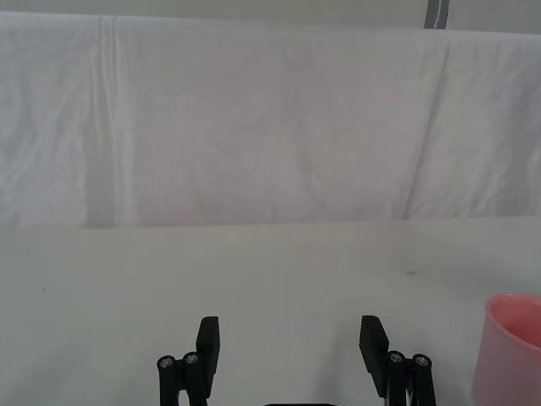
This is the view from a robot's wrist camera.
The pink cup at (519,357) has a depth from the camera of two hundred forty-two millimetres.
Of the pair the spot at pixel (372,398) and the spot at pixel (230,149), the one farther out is the spot at pixel (230,149).
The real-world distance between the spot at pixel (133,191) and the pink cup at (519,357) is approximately five hundred twenty-nine millimetres.
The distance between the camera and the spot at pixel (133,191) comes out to five hundred eighty-two millimetres.
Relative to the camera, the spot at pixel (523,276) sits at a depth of four hundred sixty-nine millimetres.
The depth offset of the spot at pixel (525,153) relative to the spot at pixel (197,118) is ninety-nine millimetres.
